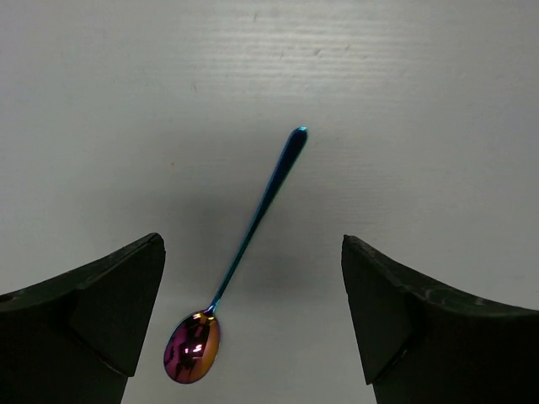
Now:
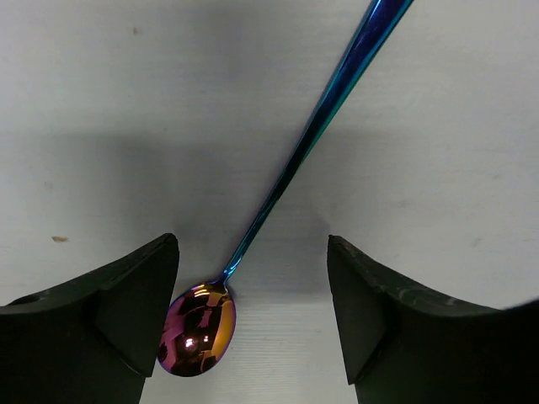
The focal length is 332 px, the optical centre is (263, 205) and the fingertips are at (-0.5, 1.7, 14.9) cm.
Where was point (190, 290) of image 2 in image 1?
[188, 317]
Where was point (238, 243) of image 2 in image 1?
[221, 279]
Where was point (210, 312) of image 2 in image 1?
[201, 328]
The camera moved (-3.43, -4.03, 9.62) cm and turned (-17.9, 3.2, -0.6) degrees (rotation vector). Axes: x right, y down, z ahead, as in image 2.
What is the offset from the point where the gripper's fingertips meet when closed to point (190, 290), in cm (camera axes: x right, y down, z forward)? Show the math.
Same point in image 1: (188, 317)
Lens distortion: small
With the camera's turn undone = (188, 317) rotated by (17.9, -3.2, 0.6) degrees = (172, 209)
Disparity in y = 209 - 290 = -81 px
Pixels from centre = 209 - 205 = 4 px
Depth = (focal length * move down - pixels from centre * move ahead) / disparity = (332 * (-4.03) - 4 * 9.62) / (-81) = (-1337.96 - 38.48) / (-81) = -1376.44 / (-81) = 17.0 cm
Right of the camera = (x - centre x) * depth / focal length = (190 - 263) * 17.0 / 332 = -3.7 cm
Down from the camera = (y - centre y) * depth / focal length = (290 - 205) * 17.0 / 332 = 4.4 cm
Offset = (right, down, depth) - fingertips = (-3.7, 4.4, 17.0) - (-0.5, 1.7, 14.9) = (-3.2, 2.7, 2.1) cm
Between the fingers? no
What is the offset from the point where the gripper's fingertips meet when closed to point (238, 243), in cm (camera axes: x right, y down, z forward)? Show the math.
Same point in image 1: (221, 279)
Lens distortion: small
With the camera's turn undone = (221, 279) rotated by (17.9, -3.2, 0.6) degrees = (203, 174)
Disparity in y = 174 - 243 = -69 px
Pixels from centre = 174 - 205 = -31 px
Depth = (focal length * move down - pixels from centre * move ahead) / disparity = (332 * (-4.03) - (-31) * 9.62) / (-69) = (-1337.96 - (-298.22)) / (-69) = -1039.74 / (-69) = 15.1 cm
Right of the camera = (x - centre x) * depth / focal length = (238 - 263) * 15.1 / 332 = -1.1 cm
Down from the camera = (y - centre y) * depth / focal length = (243 - 205) * 15.1 / 332 = 1.7 cm
Offset = (right, down, depth) - fingertips = (-1.1, 1.7, 15.1) - (-0.5, 1.7, 14.9) = (-0.6, 0.0, 0.2) cm
Between the fingers? yes
